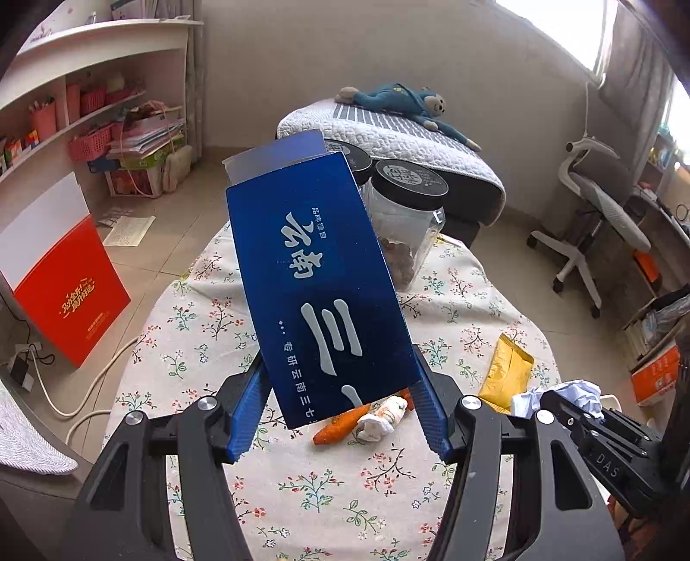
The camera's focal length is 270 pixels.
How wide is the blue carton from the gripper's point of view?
5.3 centimetres.
